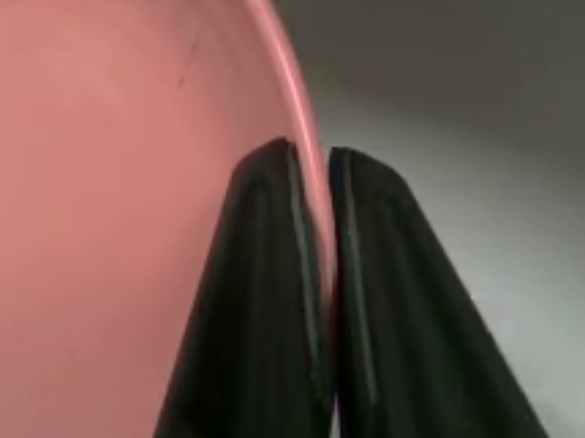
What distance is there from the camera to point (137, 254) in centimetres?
14.7

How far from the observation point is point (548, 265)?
298 millimetres

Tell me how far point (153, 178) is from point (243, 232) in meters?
0.047

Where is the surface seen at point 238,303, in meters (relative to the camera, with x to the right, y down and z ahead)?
(-0.006, 0.009, 0.095)

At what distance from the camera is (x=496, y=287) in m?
0.298

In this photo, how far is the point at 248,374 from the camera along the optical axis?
0.087 metres

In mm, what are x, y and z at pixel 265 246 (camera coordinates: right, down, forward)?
(-3, 3, 101)

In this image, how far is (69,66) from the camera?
157 millimetres

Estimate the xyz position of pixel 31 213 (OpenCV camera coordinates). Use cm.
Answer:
(-4.8, -0.1, 16.0)

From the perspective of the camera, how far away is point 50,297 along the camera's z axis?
0.157 meters

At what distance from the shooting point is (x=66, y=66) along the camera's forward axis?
0.515ft

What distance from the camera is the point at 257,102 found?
129 millimetres

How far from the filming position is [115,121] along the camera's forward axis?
0.151 metres
